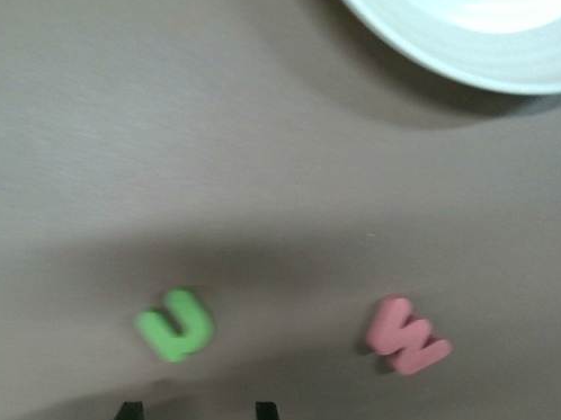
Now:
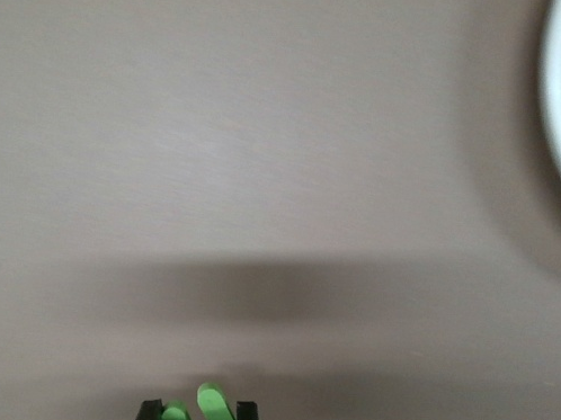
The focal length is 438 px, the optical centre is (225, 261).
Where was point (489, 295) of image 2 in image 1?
[286, 145]
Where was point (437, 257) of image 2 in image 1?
[218, 109]
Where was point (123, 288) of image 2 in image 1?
out of view
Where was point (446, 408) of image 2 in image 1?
[266, 284]
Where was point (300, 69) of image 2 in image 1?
out of view
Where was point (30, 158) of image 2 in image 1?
out of view
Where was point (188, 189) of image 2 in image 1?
out of view
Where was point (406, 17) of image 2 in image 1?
out of view
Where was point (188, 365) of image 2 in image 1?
out of view
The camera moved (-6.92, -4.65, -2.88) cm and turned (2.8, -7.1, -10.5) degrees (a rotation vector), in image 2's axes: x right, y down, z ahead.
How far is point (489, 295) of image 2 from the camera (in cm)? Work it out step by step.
Same point in image 1: (286, 145)
Lens distortion: small
Without the rotation = (286, 145) rotated by (-2.8, 7.1, 10.5) degrees = (360, 183)
Parallax in x = 360 - 489 = -129 px
Pixels from centre = 360 - 225 = 135 px
Depth = (focal length · move right - pixels from centre · move ahead) / parallax = (438 · (-6.92) - 135 · (-2.88)) / (-129) = (-3030.96 - (-388.8)) / (-129) = -2642.16 / (-129) = 20.5 cm
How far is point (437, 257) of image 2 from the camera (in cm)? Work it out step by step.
Same point in image 1: (218, 109)
Lens distortion: small
Without the rotation = (218, 109) rotated by (-2.8, 7.1, 10.5) degrees = (298, 137)
Parallax in x = 298 - 437 = -139 px
Pixels from centre = 298 - 225 = 73 px
Depth = (focal length · move right - pixels from centre · move ahead) / parallax = (438 · (-6.92) - 73 · (-2.88)) / (-139) = (-3030.96 - (-210.24)) / (-139) = -2820.72 / (-139) = 20.3 cm
